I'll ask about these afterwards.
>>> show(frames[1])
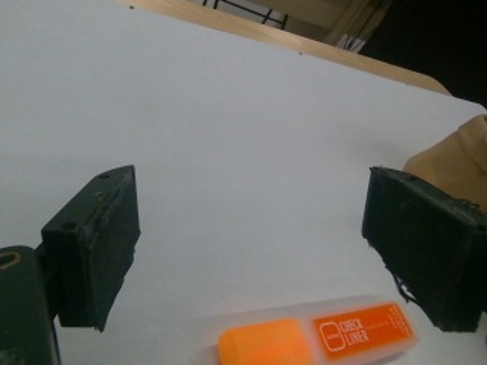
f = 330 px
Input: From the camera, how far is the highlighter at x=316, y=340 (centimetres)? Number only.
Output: 14.8
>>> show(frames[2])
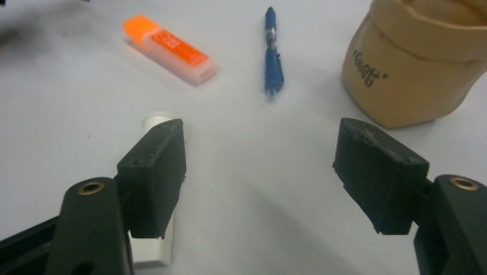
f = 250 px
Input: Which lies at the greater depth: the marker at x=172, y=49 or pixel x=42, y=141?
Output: marker at x=172, y=49
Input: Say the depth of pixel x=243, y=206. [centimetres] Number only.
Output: 14.6
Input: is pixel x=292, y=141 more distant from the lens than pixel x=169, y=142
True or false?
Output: True.
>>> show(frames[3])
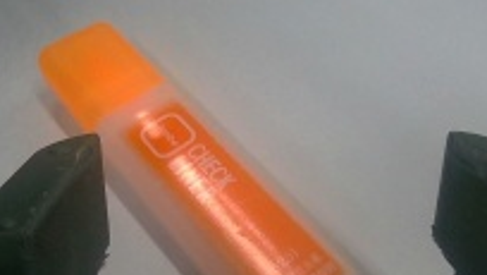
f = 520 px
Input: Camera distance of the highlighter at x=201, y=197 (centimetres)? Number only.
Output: 12.2
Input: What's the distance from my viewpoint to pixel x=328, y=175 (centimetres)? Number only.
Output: 14.4
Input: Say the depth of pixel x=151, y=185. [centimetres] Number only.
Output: 12.7
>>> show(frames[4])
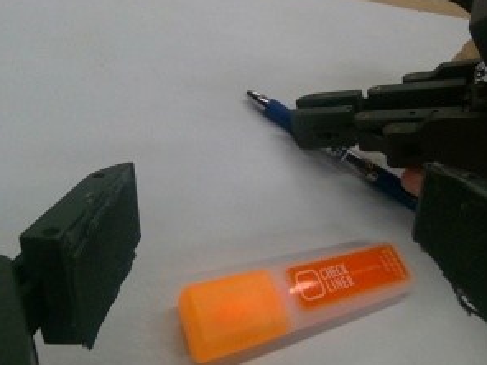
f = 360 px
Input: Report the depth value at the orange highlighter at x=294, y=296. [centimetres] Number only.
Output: 14.1
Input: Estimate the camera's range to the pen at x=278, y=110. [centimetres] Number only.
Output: 22.4
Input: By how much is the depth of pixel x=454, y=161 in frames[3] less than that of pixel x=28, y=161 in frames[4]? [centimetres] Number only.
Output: 7.4
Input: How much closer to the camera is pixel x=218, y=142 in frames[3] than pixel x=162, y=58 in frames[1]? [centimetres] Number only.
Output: 13.6
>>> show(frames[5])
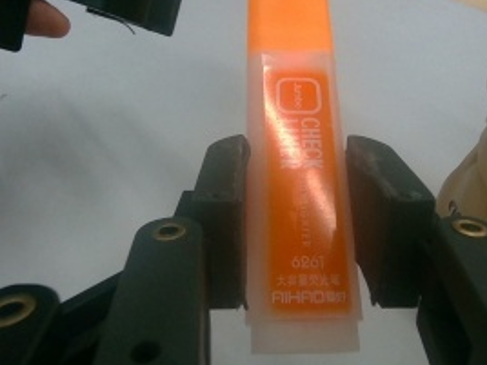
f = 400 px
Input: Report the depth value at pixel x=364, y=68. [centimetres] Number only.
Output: 28.7
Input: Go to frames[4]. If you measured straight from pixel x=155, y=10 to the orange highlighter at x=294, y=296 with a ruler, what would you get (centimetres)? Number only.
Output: 23.3
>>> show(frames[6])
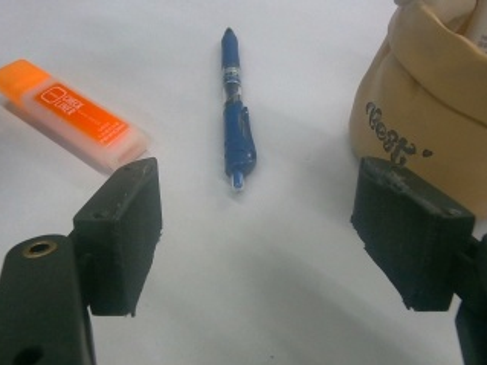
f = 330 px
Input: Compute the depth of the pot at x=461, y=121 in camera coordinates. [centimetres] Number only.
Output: 10.3
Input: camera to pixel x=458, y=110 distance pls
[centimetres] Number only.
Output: 10.2
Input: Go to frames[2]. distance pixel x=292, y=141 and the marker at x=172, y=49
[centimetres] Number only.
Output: 13.5
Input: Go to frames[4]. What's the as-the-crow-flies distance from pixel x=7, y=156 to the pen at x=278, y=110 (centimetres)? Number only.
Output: 14.8
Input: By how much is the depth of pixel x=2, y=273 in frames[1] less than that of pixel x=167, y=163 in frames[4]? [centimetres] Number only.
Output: 12.7
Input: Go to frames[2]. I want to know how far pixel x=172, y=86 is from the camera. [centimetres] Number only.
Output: 21.5
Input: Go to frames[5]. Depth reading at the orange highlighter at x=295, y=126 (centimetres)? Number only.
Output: 9.1
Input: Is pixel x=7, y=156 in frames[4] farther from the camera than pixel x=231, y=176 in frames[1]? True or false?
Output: False.
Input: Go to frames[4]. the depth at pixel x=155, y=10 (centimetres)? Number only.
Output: 26.8
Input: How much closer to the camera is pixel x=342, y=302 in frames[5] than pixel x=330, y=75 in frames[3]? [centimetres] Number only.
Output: 8.8
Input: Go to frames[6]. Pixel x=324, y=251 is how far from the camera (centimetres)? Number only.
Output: 13.9
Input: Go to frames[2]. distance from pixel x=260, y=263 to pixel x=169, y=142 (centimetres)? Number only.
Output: 8.3
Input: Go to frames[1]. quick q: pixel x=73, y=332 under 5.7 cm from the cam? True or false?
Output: False.
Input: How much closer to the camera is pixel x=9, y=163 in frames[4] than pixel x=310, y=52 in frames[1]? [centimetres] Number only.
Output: 32.5
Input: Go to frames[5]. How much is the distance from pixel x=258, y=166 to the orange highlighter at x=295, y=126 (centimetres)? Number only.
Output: 1.3
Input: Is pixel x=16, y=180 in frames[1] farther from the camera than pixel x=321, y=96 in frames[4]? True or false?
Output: False.
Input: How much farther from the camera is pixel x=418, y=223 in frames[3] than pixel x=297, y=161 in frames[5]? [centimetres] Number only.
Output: 4.5
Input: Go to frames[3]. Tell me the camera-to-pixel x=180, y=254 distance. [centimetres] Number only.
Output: 13.0
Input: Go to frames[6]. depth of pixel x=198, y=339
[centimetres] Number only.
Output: 11.9
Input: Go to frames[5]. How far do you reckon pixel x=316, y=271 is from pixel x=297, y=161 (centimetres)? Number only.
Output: 2.5
